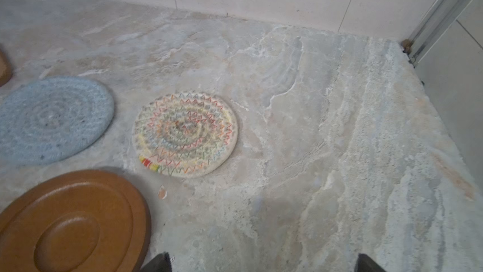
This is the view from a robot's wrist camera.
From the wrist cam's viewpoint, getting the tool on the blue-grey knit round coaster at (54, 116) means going up.
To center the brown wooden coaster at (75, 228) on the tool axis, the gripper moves 0.142 m to the left and 0.024 m down.
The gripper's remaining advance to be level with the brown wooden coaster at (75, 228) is 0.042 m.
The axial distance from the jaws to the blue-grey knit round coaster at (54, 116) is 0.127 m.
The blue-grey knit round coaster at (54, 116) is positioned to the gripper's left.
